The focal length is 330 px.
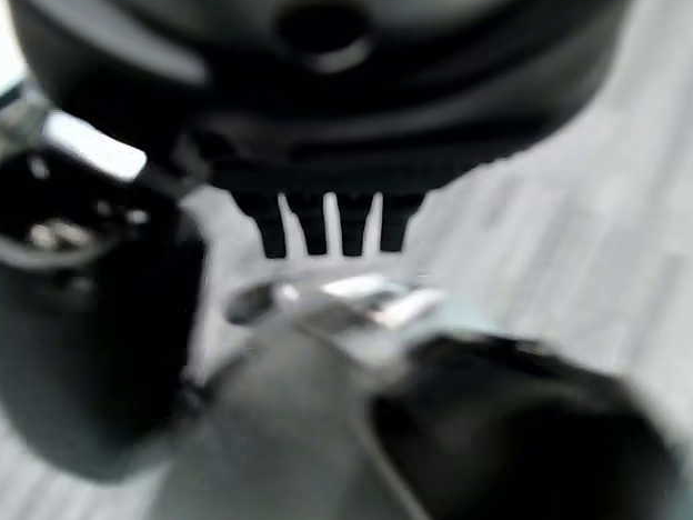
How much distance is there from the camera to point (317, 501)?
0.120 meters

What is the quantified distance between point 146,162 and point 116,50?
0.021 meters

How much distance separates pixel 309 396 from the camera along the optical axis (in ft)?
0.462

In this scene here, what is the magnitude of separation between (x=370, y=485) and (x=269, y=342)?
82 millimetres

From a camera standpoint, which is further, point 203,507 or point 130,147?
point 203,507

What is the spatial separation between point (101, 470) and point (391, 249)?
106 mm

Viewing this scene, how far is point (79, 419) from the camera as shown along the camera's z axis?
70 mm

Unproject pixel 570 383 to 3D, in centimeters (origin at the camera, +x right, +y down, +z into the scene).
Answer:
(7.9, 4.4, 11.8)

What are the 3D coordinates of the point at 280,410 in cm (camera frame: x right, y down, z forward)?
(-2.8, 6.4, 14.0)

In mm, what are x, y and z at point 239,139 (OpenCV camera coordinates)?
(-18, -20, 56)

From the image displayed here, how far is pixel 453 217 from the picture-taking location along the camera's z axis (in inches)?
26.35

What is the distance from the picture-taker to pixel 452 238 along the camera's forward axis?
65.9cm

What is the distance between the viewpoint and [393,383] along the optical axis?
5.23 inches

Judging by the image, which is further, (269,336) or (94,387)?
(269,336)

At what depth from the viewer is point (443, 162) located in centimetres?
6.1

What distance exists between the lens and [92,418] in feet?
0.232

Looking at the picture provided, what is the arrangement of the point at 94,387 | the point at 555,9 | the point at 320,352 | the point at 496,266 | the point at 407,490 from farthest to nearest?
the point at 496,266 > the point at 320,352 > the point at 407,490 > the point at 94,387 > the point at 555,9

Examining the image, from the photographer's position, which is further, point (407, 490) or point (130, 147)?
point (407, 490)

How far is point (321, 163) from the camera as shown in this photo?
0.203 ft

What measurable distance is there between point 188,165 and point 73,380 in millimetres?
48

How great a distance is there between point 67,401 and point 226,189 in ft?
0.178

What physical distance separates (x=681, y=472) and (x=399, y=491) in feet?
0.277

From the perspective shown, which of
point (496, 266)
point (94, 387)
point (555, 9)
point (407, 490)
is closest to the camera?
point (555, 9)
